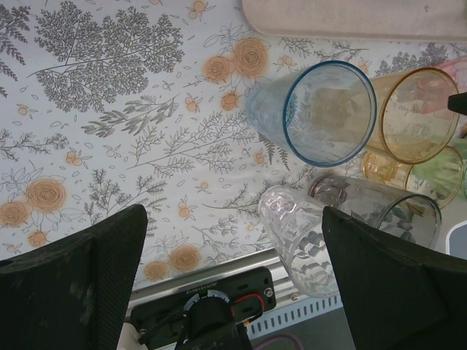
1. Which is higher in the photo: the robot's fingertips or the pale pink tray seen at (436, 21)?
the pale pink tray seen at (436, 21)
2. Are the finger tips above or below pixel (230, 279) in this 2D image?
above
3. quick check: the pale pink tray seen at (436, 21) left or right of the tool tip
right
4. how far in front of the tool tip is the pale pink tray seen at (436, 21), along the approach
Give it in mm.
319 millimeters
